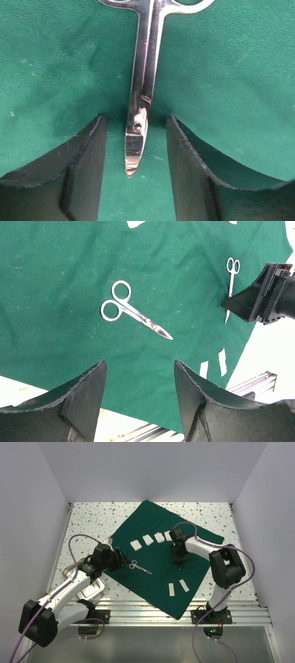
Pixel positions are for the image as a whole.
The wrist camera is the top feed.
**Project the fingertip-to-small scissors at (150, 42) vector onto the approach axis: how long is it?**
11 mm

